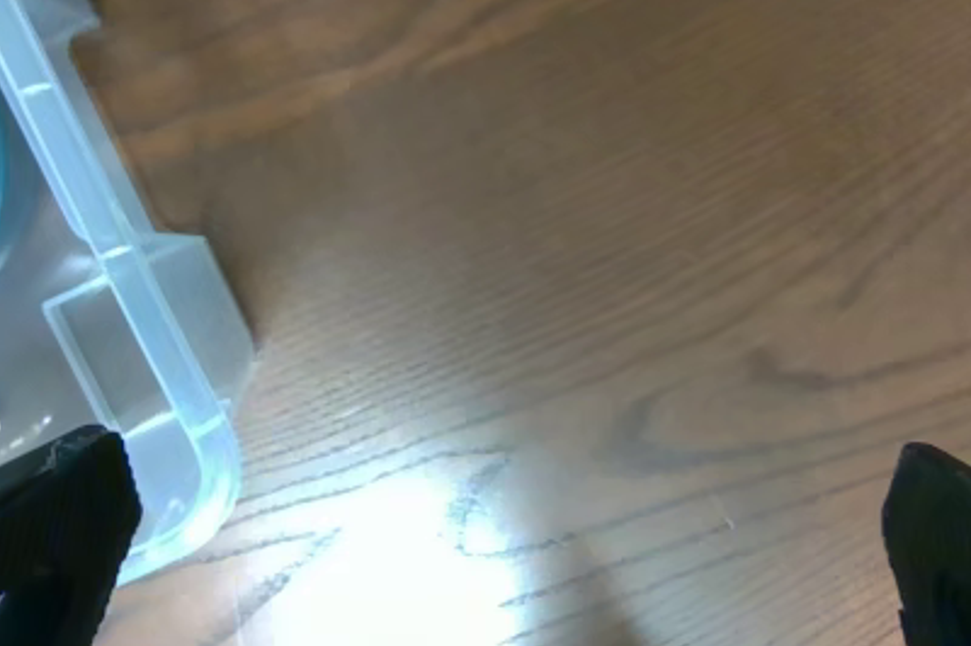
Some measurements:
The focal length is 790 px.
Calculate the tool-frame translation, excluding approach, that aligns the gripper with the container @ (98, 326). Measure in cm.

left: 17.6 centimetres / down: 11.7 centimetres

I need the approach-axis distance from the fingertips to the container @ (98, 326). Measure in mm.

219 millimetres

